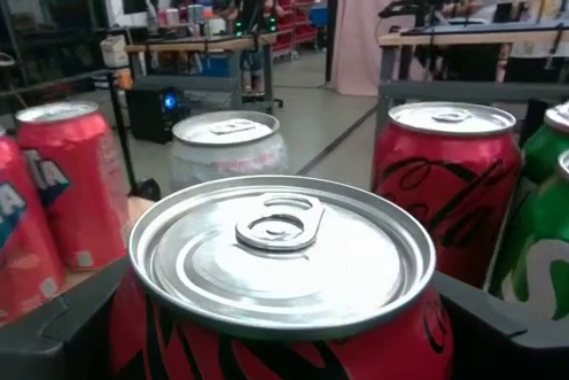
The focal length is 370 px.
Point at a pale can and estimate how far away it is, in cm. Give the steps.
Position in the image: (231, 145)
Opposite edges: (172, 154), (283, 137)
Span in the image = √((283 − 172)² + (154 − 137)²) = 112 px
True span ≈ 5.7 cm
Depth = focal length × true span ÷ span in the image = 370 × 5.7 ÷ 112 = 18.8 cm
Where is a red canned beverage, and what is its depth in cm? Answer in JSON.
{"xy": [283, 264], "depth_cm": 7.0}
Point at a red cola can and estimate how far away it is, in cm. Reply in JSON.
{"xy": [449, 183], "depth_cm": 16.3}
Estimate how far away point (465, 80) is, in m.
2.421
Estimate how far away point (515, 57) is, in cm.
227.0
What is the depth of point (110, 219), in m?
0.281
